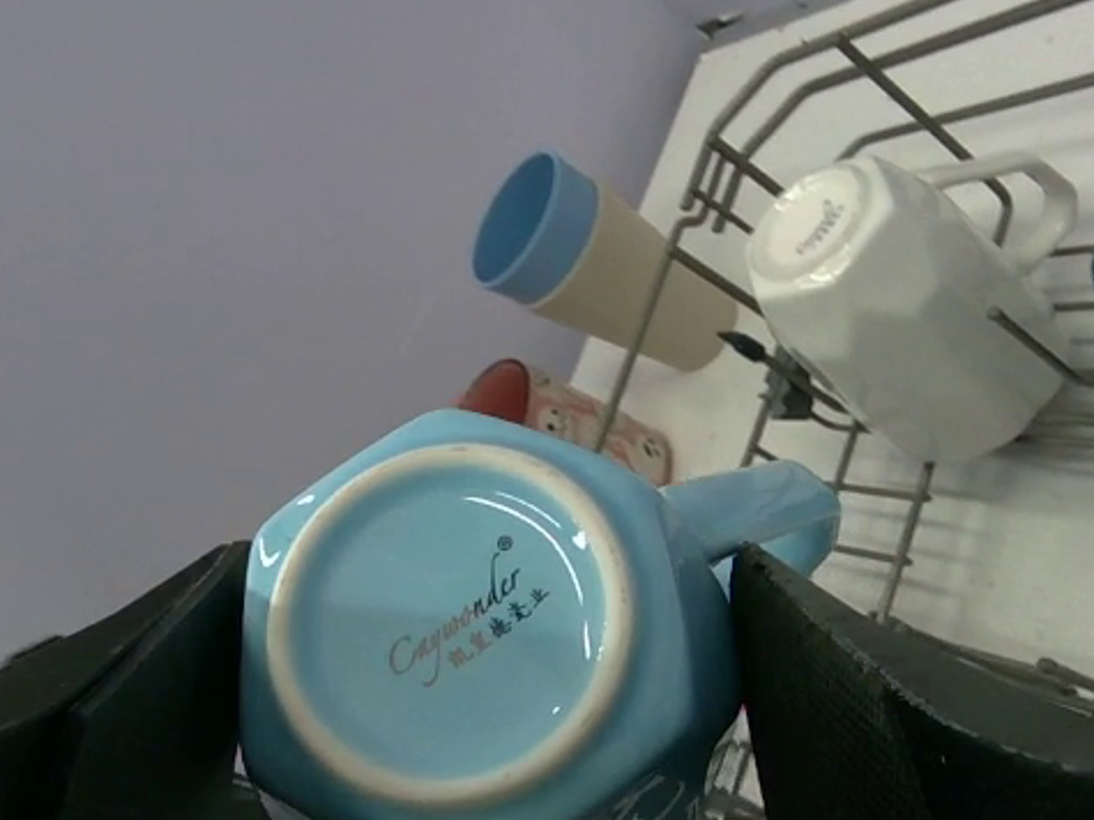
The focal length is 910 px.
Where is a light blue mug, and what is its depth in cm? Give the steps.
Pixel: (489, 666)
Endpoints: (243, 645), (732, 721)
Size in the image = √((732 − 243)² + (721 − 645)²) = 495 px
True size ≈ 6.5 cm
Depth = focal length × true size ÷ size in the image = 910 × 6.5 ÷ 495 = 11.9 cm
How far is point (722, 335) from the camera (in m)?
0.389
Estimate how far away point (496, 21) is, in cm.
68.8
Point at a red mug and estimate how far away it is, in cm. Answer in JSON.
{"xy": [519, 395], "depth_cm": 54.0}
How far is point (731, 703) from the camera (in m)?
0.125
